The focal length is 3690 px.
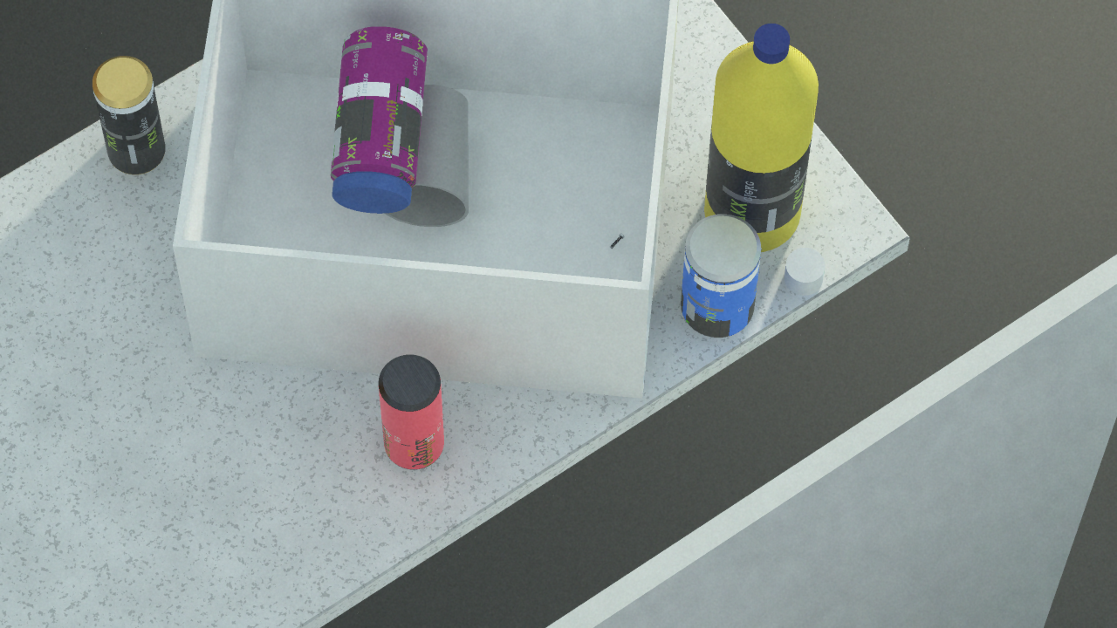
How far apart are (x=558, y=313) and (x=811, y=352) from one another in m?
0.999

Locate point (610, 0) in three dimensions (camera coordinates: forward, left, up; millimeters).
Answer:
(3229, -45, 275)

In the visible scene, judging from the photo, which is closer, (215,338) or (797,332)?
(215,338)

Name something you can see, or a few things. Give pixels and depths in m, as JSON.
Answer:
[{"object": "cup", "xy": [441, 161], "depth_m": 3.280}]

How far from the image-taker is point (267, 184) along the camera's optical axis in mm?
3357

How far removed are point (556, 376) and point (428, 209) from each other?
212 millimetres

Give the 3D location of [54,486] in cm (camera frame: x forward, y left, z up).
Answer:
(323.1, 44.1, -15.1)

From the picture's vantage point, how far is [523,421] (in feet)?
10.693

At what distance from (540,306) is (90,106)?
123.6 centimetres

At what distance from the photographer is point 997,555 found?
10.826 feet

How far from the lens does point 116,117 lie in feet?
10.700

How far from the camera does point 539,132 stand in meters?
3.381

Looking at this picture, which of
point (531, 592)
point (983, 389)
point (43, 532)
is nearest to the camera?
point (983, 389)

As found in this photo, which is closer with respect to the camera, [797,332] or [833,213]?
[833,213]

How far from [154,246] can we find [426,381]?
34.5 cm

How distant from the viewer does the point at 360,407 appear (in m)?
3.264

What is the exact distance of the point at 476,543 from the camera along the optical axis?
3.988 m

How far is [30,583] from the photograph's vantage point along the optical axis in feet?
10.469
